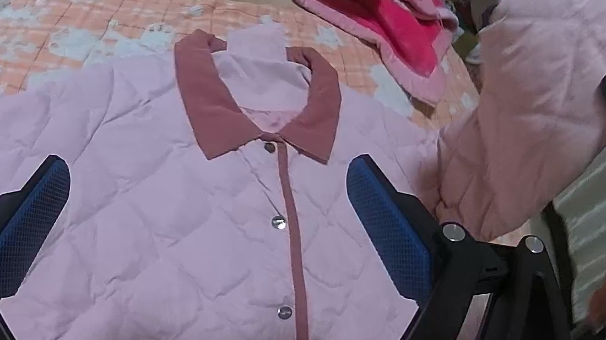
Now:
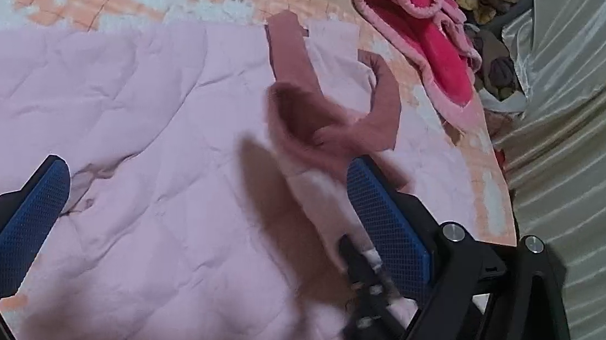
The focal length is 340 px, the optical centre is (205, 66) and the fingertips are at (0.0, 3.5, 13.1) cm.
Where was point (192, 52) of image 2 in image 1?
[99, 93]
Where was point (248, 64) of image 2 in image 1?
[153, 92]
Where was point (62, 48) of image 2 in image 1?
out of view
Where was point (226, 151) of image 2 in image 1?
[133, 177]
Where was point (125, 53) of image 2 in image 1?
[38, 107]
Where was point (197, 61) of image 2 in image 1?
[103, 100]
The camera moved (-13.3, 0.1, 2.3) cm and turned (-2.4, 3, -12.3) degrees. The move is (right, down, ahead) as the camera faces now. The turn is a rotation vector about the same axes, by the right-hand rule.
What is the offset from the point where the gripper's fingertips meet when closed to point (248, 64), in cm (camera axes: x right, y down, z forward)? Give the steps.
Same point in image 1: (153, 92)
Lens distortion: small
Corrected for the turn = (153, 92) rotated by (2.4, -3, 12.3) degrees = (132, 64)
Parallax in x = 132 - 248 = -116 px
Pixels from centre = 132 - 205 = -73 px
Depth = (focal length · move right - pixels from centre · move ahead) / parallax = (340 · (-13.3) - (-73) · 2.3) / (-116) = (-4522 - (-167.9)) / (-116) = -4354.1 / (-116) = 37.5 cm
Right of the camera = (x - centre x) · depth / focal length = (248 - 205) · 37.5 / 340 = 4.7 cm
Down from the camera = (y - centre y) · depth / focal length = (64 - 66) · 37.5 / 340 = -0.2 cm
Offset = (right, down, depth) - fingertips = (4.7, -0.2, 37.5) - (0.0, 3.5, 13.1) = (4.7, -3.7, 24.4) cm
Is that point where the fingertips would close? no
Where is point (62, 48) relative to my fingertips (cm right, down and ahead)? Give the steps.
Same point in image 1: out of view, so can't triangulate
Depth by eye ≈ 29.4 cm
Right of the camera ≈ -13.2 cm
Down from the camera ≈ -1.7 cm
Offset = (right, down, depth) - fingertips = (-13.2, -1.7, 29.4) - (0.0, 3.5, 13.1) = (-13.2, -5.2, 16.3) cm
Is that point where the fingertips would close? no
